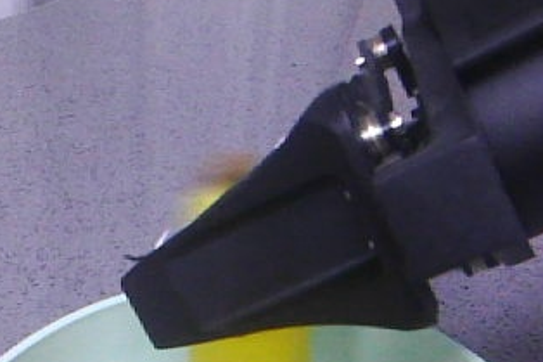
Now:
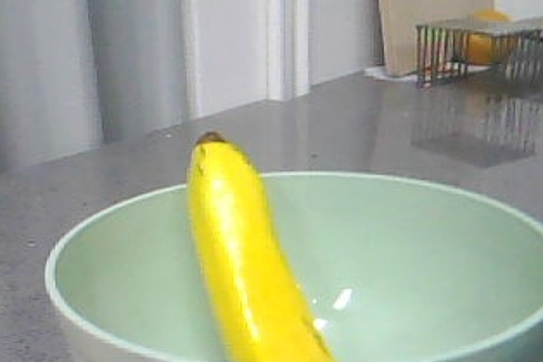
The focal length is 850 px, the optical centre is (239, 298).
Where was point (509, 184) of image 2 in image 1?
hidden
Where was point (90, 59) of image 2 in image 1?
out of view
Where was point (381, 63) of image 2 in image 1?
out of view
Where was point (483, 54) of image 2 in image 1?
out of view
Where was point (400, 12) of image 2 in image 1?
out of view
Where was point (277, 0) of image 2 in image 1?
out of view
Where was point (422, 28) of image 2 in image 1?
out of view
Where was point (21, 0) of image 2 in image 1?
out of view
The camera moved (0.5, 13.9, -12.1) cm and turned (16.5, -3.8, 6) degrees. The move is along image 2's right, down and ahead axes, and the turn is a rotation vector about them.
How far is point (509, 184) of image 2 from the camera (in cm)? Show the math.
Same point in image 1: hidden, so can't triangulate
Depth ≈ 72.3 cm
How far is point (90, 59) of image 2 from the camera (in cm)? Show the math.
Same point in image 1: out of view, so can't triangulate
Depth ≈ 82.6 cm
